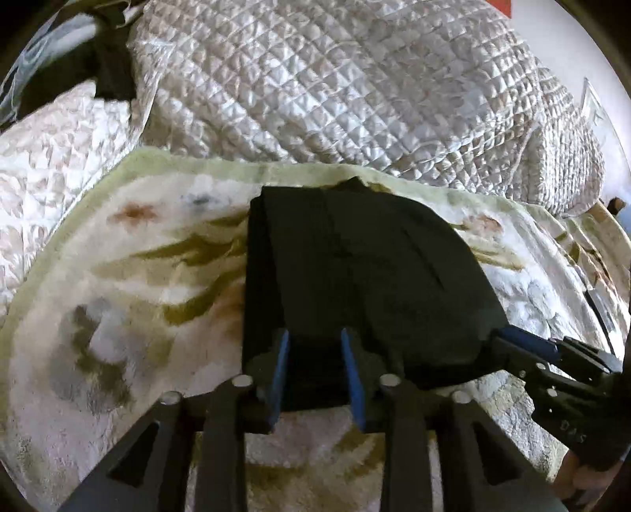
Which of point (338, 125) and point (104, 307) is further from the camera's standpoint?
point (338, 125)

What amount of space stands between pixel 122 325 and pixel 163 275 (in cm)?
5.5

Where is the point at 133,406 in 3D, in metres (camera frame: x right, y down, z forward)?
(-0.104, 0.080, 0.097)

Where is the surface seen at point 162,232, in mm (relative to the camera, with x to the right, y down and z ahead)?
(-145, -37, 202)

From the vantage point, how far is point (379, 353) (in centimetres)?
11.8

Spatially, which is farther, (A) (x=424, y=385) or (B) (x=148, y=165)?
(B) (x=148, y=165)

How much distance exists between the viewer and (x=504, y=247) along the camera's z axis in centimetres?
27.4

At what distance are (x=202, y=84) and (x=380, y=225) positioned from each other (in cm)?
36.2

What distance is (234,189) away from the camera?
0.278m

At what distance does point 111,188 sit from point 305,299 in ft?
0.977

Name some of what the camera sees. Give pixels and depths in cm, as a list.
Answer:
- pants (355, 276): 15.2 cm
- heaped quilted bedspread (335, 87): 31.7 cm
- fleecy floral blanket (118, 295): 14.4 cm

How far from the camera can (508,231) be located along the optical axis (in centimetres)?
30.8

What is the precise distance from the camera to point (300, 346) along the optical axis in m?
0.122

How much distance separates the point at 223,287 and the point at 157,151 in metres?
0.308

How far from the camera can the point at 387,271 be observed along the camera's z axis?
6.24 inches

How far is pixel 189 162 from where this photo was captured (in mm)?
313

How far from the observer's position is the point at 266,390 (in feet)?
0.247

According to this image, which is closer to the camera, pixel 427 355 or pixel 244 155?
pixel 427 355
